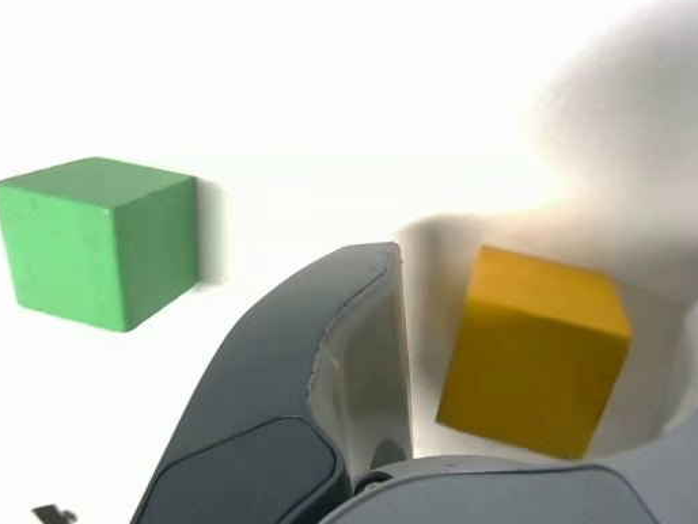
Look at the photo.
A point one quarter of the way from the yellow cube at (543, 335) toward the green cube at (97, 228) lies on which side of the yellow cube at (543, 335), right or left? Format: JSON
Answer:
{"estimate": "left"}
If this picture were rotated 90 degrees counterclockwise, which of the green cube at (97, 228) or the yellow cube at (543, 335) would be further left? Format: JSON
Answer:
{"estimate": "the green cube"}
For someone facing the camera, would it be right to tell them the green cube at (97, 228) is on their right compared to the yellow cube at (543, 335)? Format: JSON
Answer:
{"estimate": "yes"}
